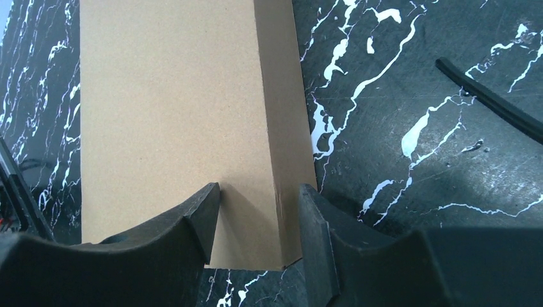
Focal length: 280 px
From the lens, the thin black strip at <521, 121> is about 13.3 centimetres away.
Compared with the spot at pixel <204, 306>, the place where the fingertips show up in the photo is higher.
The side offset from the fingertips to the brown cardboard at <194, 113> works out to 3.7 centimetres left.
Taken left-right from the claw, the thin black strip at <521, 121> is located 12.9 centimetres right.
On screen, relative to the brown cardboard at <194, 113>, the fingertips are lower.
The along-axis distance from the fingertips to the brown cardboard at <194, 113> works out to 4.3 centimetres.
